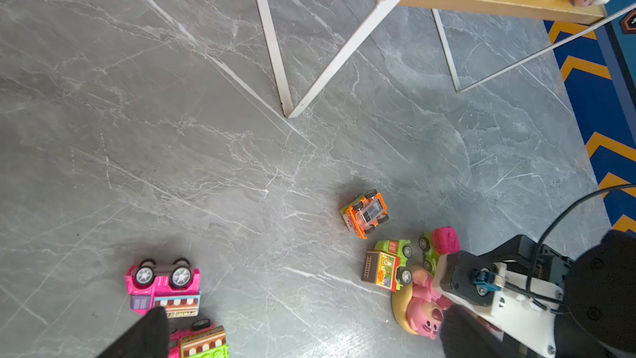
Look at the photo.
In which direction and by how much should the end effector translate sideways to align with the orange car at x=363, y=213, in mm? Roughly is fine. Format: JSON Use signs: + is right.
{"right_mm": 56}
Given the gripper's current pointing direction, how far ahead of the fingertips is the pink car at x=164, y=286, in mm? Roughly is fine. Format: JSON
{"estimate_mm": 74}
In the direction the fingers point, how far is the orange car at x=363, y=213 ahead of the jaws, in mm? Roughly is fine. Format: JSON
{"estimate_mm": 156}
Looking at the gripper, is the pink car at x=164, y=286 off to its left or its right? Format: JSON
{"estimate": "left"}
